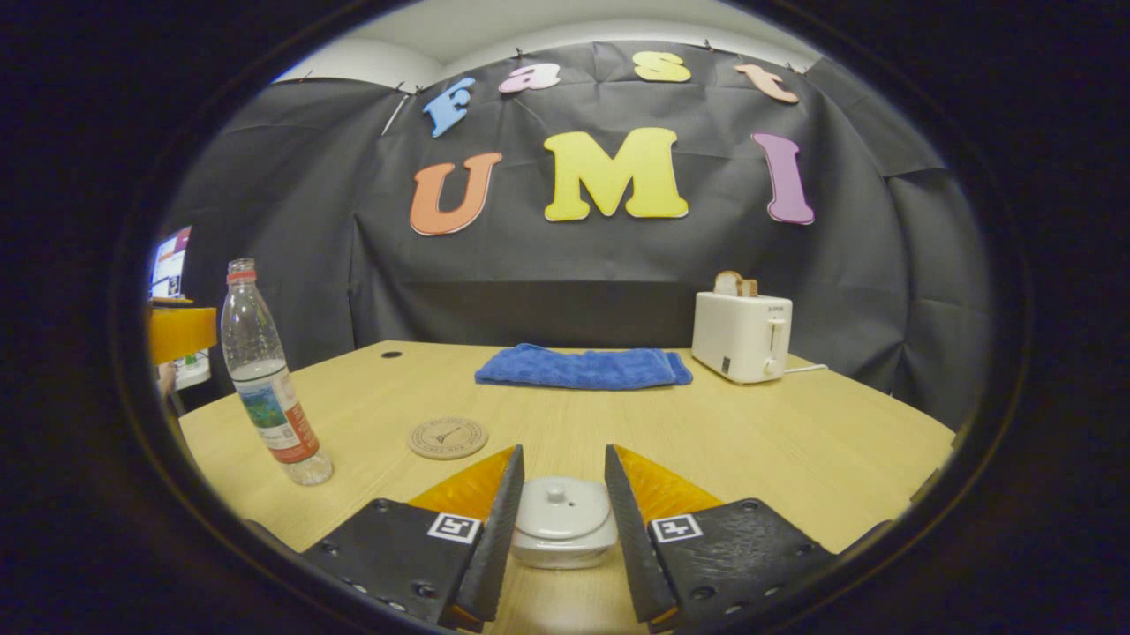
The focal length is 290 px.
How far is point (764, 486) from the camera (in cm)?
18.1
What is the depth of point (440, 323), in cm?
85.9
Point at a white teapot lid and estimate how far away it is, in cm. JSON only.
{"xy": [561, 510], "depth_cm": 10.4}
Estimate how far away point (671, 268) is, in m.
0.640
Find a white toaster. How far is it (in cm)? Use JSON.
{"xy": [742, 335], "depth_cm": 42.2}
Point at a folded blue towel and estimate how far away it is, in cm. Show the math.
Location: (583, 366)
Edges: (486, 364), (690, 372)
Size in pixels = √((690 − 486)² + (372 − 364)²) = 204 px
Physical size ≈ 37.5 cm
Depth = focal length × physical size ÷ size in pixels = 290 × 37.5 ÷ 204 = 53.3 cm
